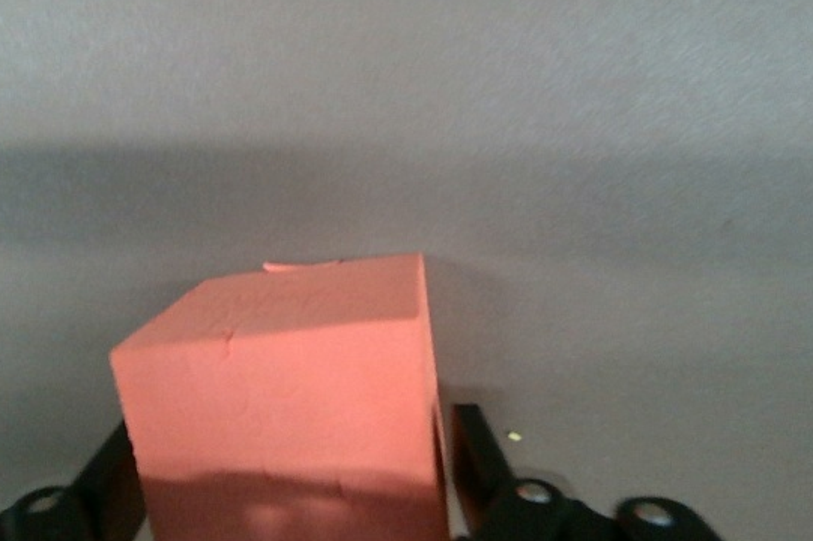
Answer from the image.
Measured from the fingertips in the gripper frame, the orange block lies 0.002 m to the left, 0.031 m up and 0.049 m back.
